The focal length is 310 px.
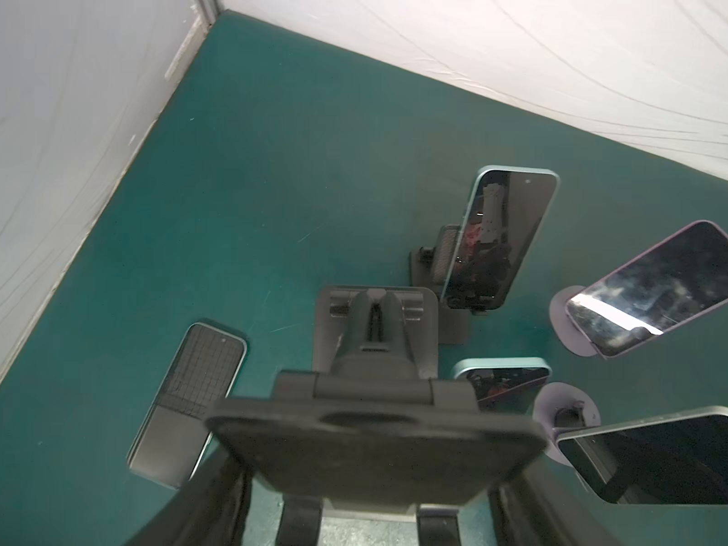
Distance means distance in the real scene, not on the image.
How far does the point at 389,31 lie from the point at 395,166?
20.1 centimetres

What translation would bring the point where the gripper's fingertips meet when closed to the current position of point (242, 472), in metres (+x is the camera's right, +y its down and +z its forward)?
(-0.033, 0.004, -0.009)

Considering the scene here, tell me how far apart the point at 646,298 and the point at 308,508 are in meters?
0.384

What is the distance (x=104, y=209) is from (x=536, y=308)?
1.867 ft

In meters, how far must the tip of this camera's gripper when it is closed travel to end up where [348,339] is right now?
0.028

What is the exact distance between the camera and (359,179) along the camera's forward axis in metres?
0.428

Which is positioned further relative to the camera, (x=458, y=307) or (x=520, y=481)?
(x=458, y=307)

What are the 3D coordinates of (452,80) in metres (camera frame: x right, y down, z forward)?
(0.145, -0.296, 0.491)

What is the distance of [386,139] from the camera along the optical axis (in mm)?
450

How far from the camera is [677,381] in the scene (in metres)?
0.393

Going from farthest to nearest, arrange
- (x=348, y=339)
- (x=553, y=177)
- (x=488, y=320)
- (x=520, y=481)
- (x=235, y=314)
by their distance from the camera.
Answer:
(x=488, y=320) > (x=235, y=314) > (x=553, y=177) > (x=348, y=339) > (x=520, y=481)

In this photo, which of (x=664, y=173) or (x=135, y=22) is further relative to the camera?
(x=664, y=173)

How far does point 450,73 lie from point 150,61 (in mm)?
450

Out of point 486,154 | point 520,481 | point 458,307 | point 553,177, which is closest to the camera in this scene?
point 520,481

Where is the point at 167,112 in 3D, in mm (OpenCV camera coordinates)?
(-282, -215, 429)

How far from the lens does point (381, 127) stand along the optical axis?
456 millimetres

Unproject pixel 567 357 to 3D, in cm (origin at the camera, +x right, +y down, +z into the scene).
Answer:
(25.6, 10.0, 38.9)

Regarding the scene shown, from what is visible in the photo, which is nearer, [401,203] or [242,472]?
[242,472]

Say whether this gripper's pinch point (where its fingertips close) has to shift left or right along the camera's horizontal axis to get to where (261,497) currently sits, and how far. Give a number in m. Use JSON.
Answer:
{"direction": "left", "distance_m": 0.105}

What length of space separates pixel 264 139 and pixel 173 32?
0.222 metres

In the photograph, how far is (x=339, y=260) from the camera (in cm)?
39.5

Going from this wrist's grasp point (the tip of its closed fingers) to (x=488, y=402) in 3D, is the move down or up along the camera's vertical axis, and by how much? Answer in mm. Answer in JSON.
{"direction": "down", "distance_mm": 40}

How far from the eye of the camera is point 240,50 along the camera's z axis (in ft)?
1.541

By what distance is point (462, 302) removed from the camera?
0.326 metres

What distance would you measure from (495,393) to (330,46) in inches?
20.69

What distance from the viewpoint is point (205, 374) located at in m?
0.341

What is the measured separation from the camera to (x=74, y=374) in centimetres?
33.6
